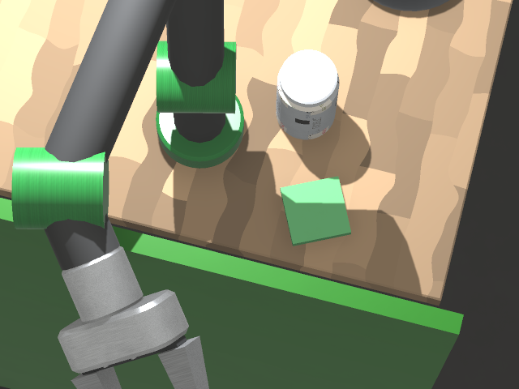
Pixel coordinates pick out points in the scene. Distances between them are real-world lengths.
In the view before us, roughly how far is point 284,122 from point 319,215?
113mm

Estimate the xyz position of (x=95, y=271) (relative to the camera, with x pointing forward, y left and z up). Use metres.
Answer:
(1.808, 0.151, -0.071)

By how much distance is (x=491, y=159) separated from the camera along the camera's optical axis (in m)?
3.048

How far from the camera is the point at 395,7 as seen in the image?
2.297 m

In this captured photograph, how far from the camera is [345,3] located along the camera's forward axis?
231.4cm

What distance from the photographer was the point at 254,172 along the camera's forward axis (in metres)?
2.257

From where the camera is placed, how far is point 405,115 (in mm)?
2277

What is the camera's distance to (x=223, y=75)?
206.4cm

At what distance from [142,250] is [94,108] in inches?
6.26

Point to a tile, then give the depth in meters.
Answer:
(315, 211), 2.234 meters

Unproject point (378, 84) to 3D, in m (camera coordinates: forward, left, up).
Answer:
(2.287, -0.138, 0.128)

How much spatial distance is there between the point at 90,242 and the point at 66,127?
10.8 centimetres

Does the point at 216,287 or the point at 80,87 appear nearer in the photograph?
the point at 80,87

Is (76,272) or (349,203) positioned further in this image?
(349,203)

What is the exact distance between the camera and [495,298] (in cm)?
298.8

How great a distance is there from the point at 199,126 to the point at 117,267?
0.389 meters

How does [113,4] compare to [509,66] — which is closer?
[113,4]

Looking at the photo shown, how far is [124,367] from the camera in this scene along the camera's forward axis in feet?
8.239
